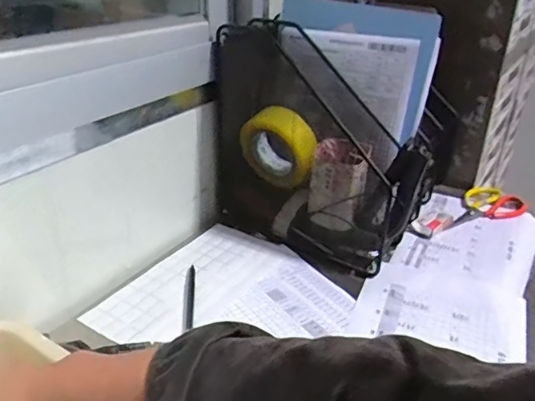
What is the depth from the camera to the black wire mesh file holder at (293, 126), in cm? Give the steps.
Edges: (216, 31), (414, 217)
True size across the view: about 40.0 cm
Apparent size = sqrt((414 - 216)^2 + (217 - 31)^2) = 272 px
Focal length: about 500 px
Distance from the camera = focal length * true size / apparent size = 500 * 40.0 / 272 = 73.5 cm
